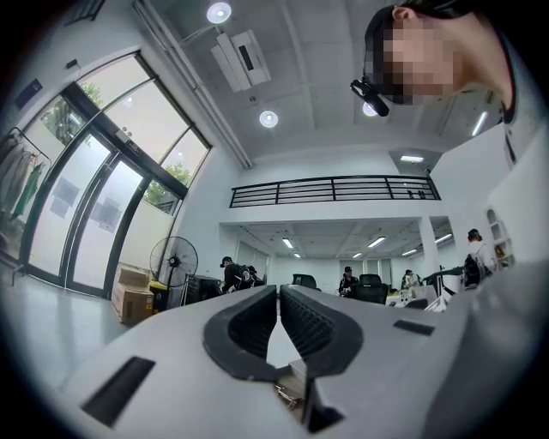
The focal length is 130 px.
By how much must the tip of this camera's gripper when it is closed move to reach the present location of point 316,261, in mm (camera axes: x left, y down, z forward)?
(-2233, 2270, 6516)

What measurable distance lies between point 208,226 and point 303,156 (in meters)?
3.565

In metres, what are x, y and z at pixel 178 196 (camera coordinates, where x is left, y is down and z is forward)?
(2.265, -0.532, 2.620)

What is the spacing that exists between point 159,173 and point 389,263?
9.946 meters

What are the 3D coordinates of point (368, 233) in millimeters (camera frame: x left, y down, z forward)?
(-2972, 459, 3561)

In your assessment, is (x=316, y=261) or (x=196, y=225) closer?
(x=196, y=225)

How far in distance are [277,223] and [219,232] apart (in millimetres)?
1723

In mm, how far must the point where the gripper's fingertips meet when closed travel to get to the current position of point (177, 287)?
3016

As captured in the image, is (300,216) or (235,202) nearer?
(300,216)

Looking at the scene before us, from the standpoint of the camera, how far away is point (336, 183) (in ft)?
10.119

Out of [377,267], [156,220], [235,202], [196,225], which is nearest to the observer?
[156,220]

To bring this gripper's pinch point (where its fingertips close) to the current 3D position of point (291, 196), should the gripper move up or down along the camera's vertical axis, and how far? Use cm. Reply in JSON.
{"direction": "up", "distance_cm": 64.6}

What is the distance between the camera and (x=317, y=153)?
148.51 inches

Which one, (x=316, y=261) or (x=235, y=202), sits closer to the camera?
(x=235, y=202)

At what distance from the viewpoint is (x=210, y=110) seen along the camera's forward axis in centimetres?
260.3

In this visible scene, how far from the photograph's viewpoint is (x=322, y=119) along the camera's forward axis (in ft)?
12.154

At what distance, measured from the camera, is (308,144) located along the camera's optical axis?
12.646 ft

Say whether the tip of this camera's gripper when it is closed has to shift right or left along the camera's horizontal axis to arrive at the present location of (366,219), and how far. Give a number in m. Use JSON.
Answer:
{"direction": "right", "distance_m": 1.936}

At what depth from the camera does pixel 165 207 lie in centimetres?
233.9

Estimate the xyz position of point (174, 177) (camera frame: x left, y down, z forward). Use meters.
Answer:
(2.291, -0.948, 2.445)

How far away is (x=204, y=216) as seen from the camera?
3.046 metres

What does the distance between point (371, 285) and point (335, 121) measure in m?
5.015

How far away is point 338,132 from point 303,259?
6.181 m

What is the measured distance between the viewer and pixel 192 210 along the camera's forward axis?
2722 mm

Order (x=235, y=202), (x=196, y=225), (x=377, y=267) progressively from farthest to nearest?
(x=377, y=267), (x=235, y=202), (x=196, y=225)

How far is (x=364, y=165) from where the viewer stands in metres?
3.105

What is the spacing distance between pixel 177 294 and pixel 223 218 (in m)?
2.261
